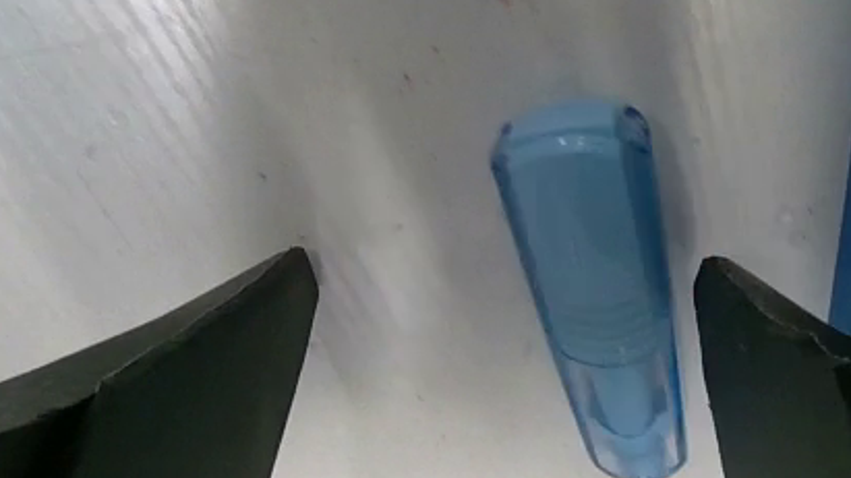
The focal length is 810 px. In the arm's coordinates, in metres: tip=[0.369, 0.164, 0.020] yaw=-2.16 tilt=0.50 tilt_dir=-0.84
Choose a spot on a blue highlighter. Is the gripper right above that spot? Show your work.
Blue highlighter: at (574, 168)
Where the gripper would land: (499, 257)
Error right in the image ≈ 0.011 m
Error up in the image ≈ 0.023 m
Image right, in the arm's axes = (cos(yaw), sin(yaw)) = (cos(-2.16), sin(-2.16)) = (-0.556, -0.831)
Image up, in the arm's axes = (-sin(yaw), cos(yaw)) = (0.831, -0.556)
Move = error right · image right + error up · image up = 0.011 · (-0.556, -0.831) + 0.023 · (0.831, -0.556) = (0.013, -0.022) m
Goal = tip + move = (0.369, 0.164) + (0.013, -0.022) = (0.382, 0.142) m
Length of the move = √(0.013² + (-0.022)²) = 0.026 m
Lined up (within 0.02 m)? 0.026 ≥ 0.02, so no
